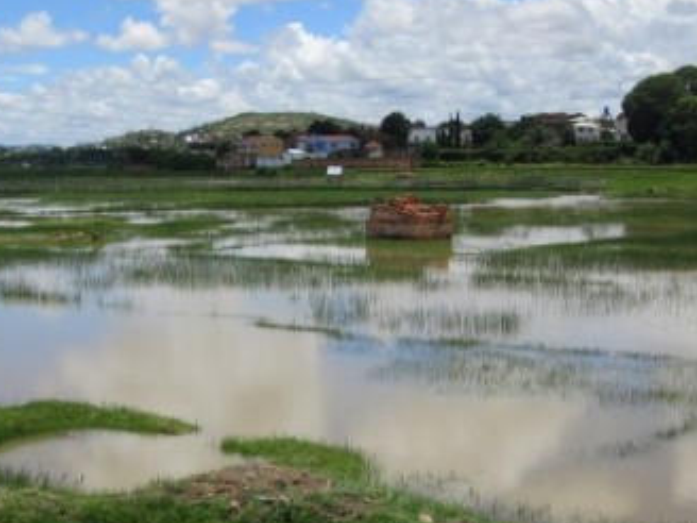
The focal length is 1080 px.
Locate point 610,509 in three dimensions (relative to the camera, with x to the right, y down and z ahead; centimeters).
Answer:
(288, 272, 1180)

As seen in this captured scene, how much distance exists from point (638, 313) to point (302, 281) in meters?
9.51

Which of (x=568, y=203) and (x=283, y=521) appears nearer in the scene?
(x=283, y=521)

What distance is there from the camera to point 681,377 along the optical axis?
18040mm

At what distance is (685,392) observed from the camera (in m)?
17.0

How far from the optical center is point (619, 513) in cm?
1168

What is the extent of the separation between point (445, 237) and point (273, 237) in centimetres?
724

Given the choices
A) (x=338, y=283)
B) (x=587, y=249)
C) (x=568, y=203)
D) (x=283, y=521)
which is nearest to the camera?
(x=283, y=521)

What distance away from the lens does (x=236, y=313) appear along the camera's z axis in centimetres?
2504

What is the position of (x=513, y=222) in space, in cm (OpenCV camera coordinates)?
(748, -174, 4991)

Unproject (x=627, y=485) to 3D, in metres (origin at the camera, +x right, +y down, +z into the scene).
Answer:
(3.25, 2.62, 12.56)

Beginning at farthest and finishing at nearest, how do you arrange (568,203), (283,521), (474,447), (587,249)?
(568,203) > (587,249) > (474,447) > (283,521)

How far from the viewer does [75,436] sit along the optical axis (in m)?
14.8

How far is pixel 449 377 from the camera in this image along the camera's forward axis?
18.0m

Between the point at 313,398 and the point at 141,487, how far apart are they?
5150mm

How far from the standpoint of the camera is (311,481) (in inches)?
466

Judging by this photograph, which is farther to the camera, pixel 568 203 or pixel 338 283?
pixel 568 203

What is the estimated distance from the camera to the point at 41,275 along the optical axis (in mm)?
31977

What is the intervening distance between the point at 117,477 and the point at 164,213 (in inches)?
1816

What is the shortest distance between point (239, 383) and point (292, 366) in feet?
4.60

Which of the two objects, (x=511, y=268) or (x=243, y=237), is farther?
(x=243, y=237)

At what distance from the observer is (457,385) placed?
686 inches

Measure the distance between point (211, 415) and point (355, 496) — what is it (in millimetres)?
4999
